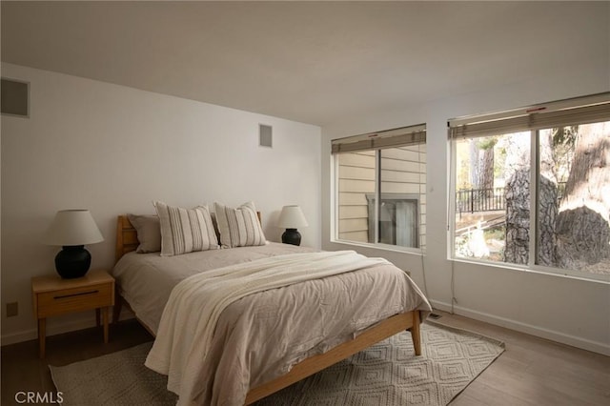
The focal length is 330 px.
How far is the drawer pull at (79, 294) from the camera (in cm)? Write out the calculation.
Endpoints: (53, 298), (98, 291)
Physical size ≈ 35.6 cm
Size in pixels = √((98 − 53)² + (298 − 291)²) = 46 px
Depth = focal length × physical size ÷ size in pixels = 330 × 35.6 ÷ 46 = 255.4 cm
